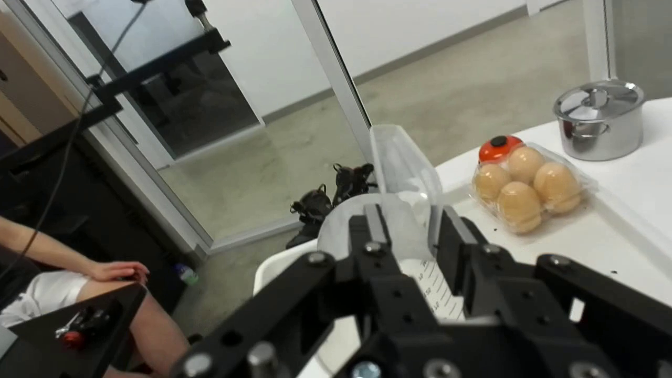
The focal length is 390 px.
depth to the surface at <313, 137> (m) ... 2.44
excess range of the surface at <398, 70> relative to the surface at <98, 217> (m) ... 1.30
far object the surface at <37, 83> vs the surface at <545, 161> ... surface at <37, 83>
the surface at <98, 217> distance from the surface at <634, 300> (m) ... 2.23
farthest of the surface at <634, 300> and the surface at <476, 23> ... surface at <476, 23>
